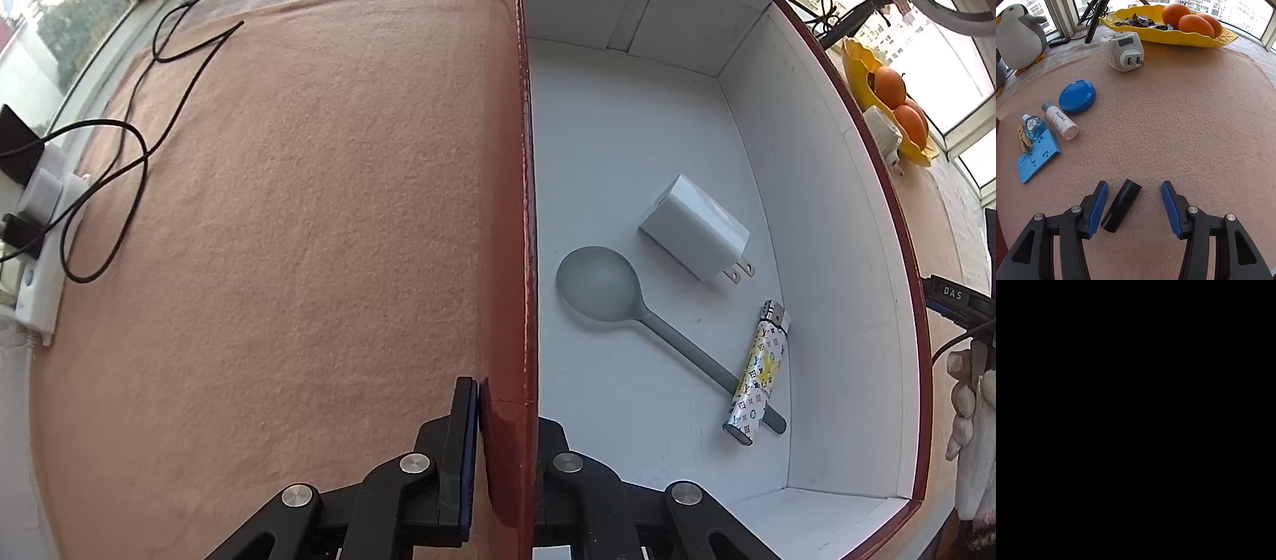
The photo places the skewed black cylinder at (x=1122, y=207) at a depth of 10.2 cm.
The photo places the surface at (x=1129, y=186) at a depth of 10.9 cm.
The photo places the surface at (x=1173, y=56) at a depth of 18.8 cm.
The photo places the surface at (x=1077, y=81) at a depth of 15.6 cm.
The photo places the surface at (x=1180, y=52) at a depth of 19.3 cm.
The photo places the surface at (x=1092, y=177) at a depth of 12.6 cm.
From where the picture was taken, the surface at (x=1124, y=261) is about 9.4 cm away.
